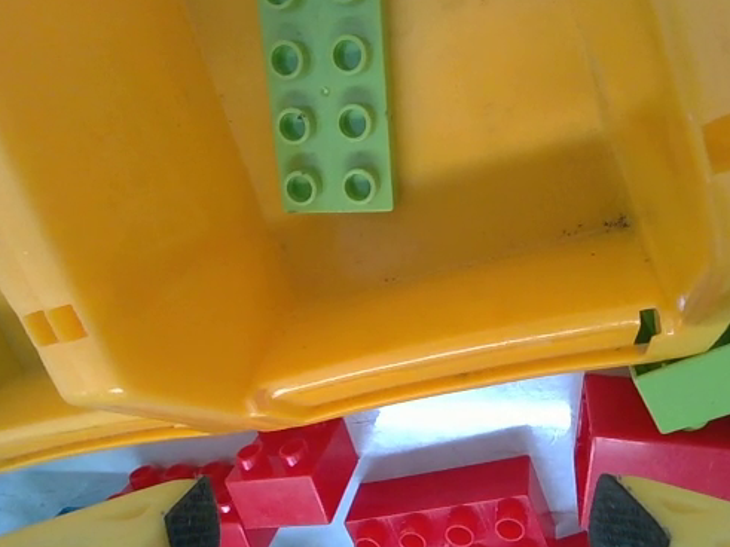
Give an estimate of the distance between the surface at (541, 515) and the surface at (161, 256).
around 14.0 cm
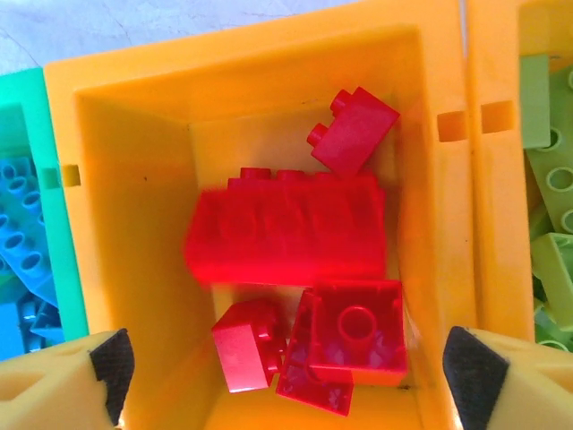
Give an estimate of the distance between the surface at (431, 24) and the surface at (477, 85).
around 1.9 cm
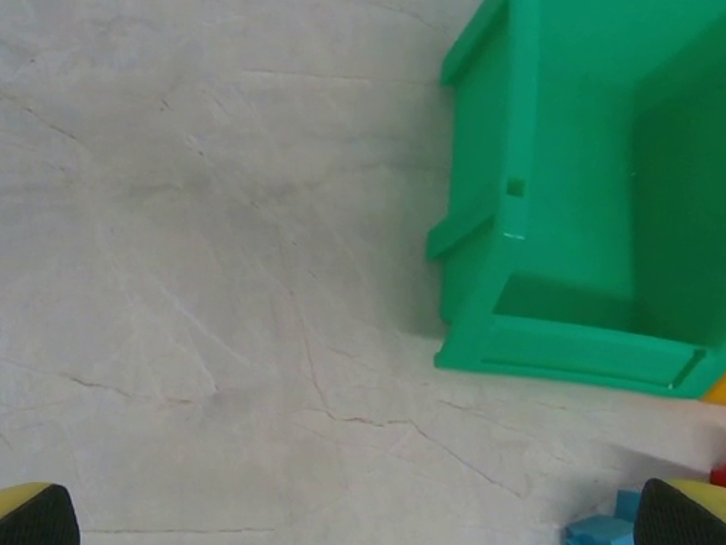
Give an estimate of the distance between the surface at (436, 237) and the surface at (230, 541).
around 15.0 cm
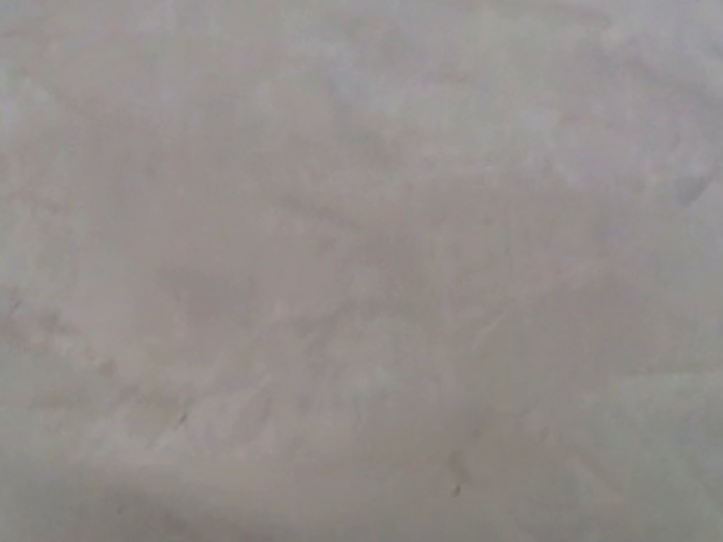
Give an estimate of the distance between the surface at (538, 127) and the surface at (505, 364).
around 6.8 cm
